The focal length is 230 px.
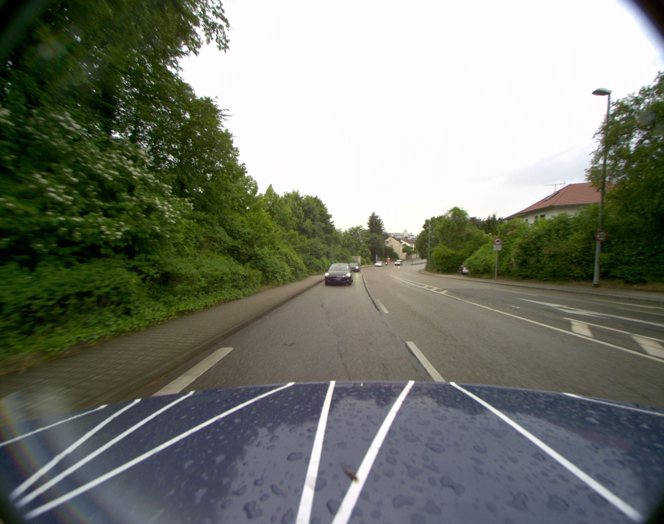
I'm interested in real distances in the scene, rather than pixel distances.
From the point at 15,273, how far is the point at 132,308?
1.66 meters

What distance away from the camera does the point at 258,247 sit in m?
13.8

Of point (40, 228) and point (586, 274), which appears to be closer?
point (40, 228)

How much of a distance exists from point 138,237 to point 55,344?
2.46 metres

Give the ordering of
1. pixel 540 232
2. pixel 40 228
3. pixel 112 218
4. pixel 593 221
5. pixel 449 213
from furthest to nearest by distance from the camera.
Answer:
pixel 449 213 → pixel 540 232 → pixel 593 221 → pixel 112 218 → pixel 40 228

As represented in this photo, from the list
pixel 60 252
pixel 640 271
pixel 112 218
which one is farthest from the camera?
pixel 640 271

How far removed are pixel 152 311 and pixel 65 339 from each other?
171cm

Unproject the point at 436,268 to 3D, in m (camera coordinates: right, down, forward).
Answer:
(17.37, 0.66, 39.08)

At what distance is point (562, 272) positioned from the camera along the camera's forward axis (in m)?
14.6

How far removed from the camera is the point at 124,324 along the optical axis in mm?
4730

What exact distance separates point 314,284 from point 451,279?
16282mm

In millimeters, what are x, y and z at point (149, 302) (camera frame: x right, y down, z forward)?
(-4550, 930, 5774)

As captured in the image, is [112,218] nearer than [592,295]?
Yes

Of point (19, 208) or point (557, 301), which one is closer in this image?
point (19, 208)

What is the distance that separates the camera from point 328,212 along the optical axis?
55.2 metres

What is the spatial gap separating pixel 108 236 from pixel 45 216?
2.83 feet

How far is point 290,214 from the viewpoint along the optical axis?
95.9 ft

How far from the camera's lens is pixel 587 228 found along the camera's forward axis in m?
13.1

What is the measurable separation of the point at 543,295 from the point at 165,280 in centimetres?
1653

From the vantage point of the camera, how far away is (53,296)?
353 centimetres

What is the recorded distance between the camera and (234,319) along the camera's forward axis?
20.3 feet

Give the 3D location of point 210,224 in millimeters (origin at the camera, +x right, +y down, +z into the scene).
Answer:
(-5989, -1932, 11338)

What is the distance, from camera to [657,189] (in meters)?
8.86
